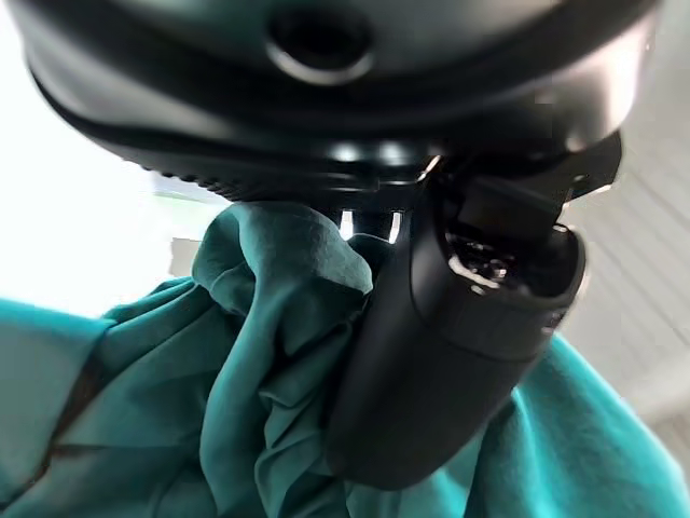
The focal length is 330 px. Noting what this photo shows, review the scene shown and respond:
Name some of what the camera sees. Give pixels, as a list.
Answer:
- bunched teal cloth [270,422]

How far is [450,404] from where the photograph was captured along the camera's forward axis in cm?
6.5

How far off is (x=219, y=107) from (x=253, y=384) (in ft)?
0.180

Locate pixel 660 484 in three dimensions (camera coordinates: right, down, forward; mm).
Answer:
(82, 58, 87)

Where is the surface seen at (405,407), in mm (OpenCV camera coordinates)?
(9, 27, 66)

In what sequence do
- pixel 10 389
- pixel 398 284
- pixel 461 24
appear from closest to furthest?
pixel 461 24, pixel 398 284, pixel 10 389

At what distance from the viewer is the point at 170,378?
86mm

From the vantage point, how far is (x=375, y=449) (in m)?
0.072

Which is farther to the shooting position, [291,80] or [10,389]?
[10,389]

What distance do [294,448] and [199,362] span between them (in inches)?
1.34

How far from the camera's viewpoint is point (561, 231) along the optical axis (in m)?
0.064

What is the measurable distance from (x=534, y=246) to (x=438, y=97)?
34mm

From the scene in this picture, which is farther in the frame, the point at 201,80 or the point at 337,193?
the point at 337,193

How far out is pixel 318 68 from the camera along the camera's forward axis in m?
0.045

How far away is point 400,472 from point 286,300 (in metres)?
0.047

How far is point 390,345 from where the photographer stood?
0.209 feet

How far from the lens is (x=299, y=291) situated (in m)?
0.072

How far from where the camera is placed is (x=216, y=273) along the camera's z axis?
0.279 ft
